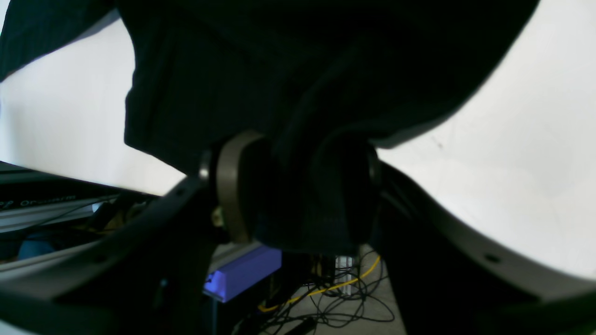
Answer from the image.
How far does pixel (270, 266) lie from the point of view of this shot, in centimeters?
36.7
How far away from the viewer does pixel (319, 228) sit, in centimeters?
11.7
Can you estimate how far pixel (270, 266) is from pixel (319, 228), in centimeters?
28.0
